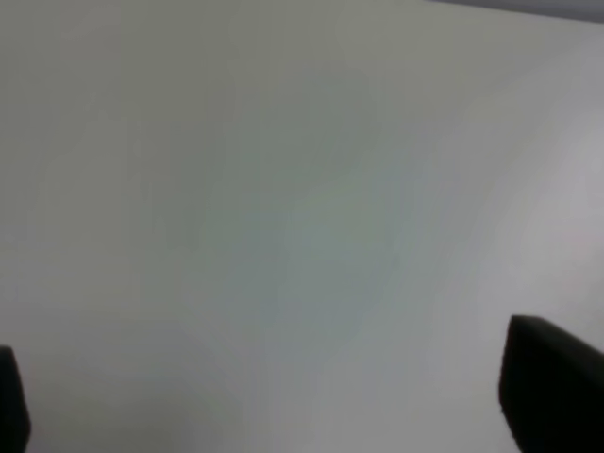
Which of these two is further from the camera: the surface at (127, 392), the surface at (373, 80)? surface at (373, 80)
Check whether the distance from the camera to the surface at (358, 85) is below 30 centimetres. No
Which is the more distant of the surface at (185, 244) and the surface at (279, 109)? surface at (279, 109)
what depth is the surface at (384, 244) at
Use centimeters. 45.0
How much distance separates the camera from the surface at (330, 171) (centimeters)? 49.0
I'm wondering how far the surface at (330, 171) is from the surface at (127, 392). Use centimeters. 23.6
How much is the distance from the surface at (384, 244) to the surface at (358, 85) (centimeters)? 18.1
